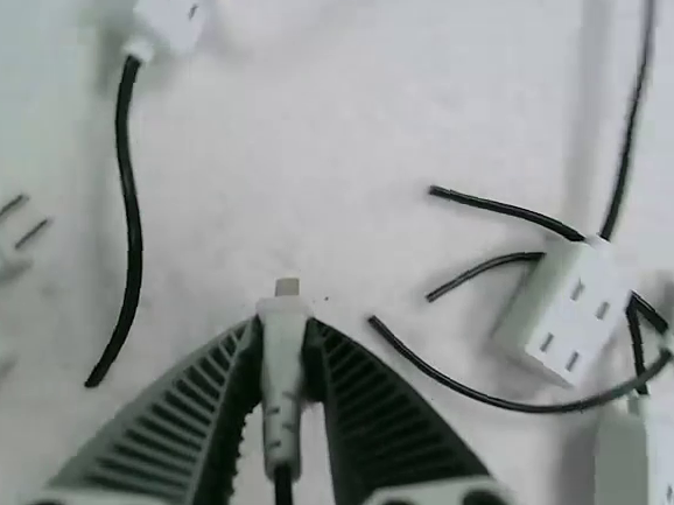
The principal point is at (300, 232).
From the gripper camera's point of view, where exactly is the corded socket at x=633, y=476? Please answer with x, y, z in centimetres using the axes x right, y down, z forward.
(11.5, 8.4, 18.2)
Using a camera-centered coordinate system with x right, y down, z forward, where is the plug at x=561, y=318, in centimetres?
(9.5, 3.1, 19.3)
